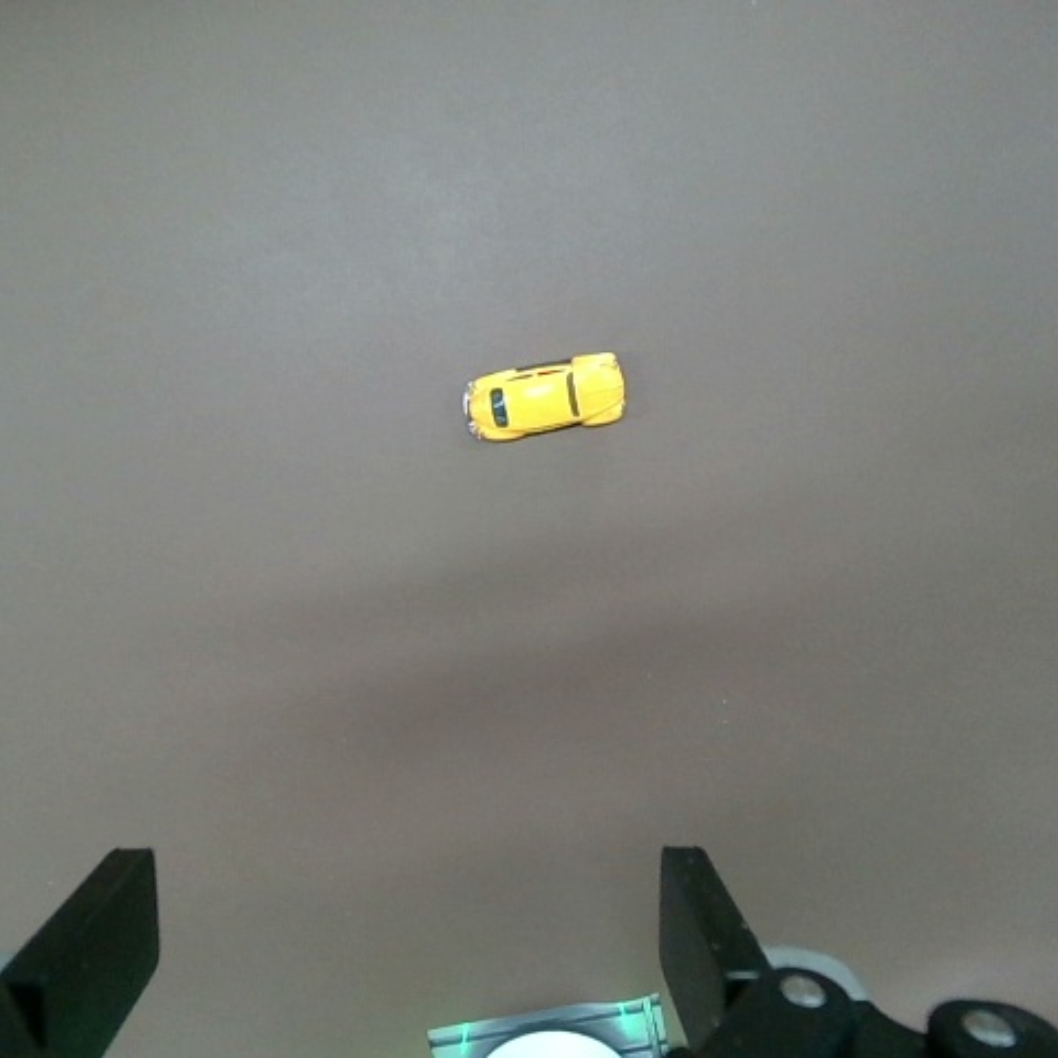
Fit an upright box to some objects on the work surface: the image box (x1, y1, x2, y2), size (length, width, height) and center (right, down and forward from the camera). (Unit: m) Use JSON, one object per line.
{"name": "yellow toy car", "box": [463, 353, 626, 441], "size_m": [0.107, 0.047, 0.026], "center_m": [0.010, -0.090, 0.588]}

